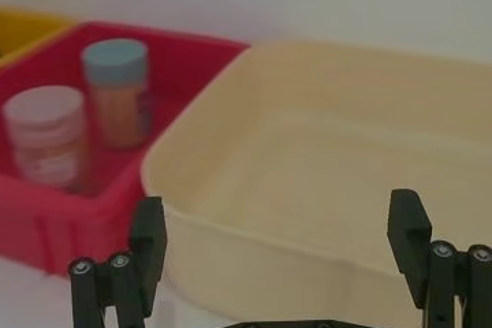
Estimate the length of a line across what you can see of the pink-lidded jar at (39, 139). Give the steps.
True span ~ 4.6 cm
Edge pixels: (11, 142), (86, 136)
Apparent span = sqrt((86 - 11)**2 + (142 - 136)**2) = 75 px
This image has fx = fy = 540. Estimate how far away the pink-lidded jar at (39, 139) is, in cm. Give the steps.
Depth = focal length * true span / apparent span = 540 * 4.6 / 75 = 33.1 cm
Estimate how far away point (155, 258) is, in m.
0.154
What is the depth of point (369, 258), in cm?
34.7
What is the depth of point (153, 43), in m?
0.502
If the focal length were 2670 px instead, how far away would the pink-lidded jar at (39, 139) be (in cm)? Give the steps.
Depth = focal length * true span / apparent span = 2670 * 4.6 / 75 = 163.8 cm
